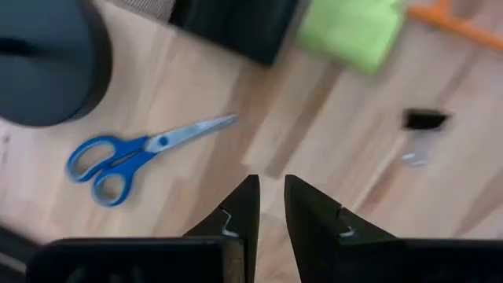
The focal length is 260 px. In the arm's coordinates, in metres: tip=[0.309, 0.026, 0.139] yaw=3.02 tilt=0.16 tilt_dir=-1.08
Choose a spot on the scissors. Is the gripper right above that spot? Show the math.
Scissors: at (135, 152)
Where the gripper would land: (278, 130)
Error right in the picture ≈ -0.153 m
Error up in the picture ≈ -0.026 m
Picture right, in the arm's axes = (cos(yaw), sin(yaw)) = (cos(3.02), sin(3.02)) = (-0.993, 0.121)
Picture up, in the arm's axes = (-sin(yaw), cos(yaw)) = (-0.121, -0.993)
Move = error right × picture right + error up × picture up = -0.153 × (-0.993, 0.121) + (-0.026) × (-0.121, -0.993) = (0.155, 0.007) m
Target = tip + move = (0.309, 0.026) + (0.155, 0.007) = (0.464, 0.033) m
Distance to move = √(0.155² + 0.007²) = 0.155 m
Lined up (within 0.02 m)? 0.155 ≥ 0.02, so no
